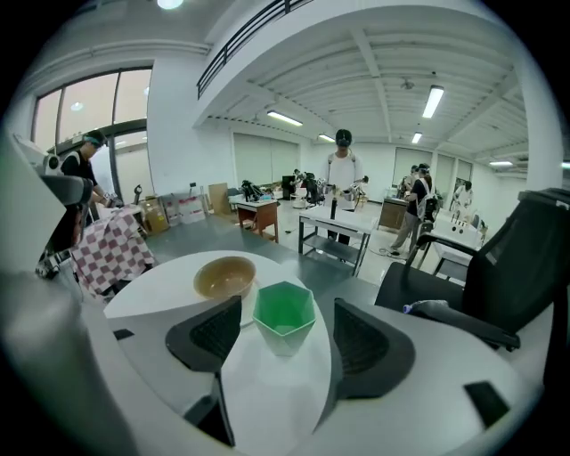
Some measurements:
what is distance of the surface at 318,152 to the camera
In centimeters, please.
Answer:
561 cm
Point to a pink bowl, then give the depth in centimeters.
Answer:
I can't see the pink bowl here.
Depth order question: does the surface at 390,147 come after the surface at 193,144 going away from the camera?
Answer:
yes
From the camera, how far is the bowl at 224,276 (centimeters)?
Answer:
28 cm
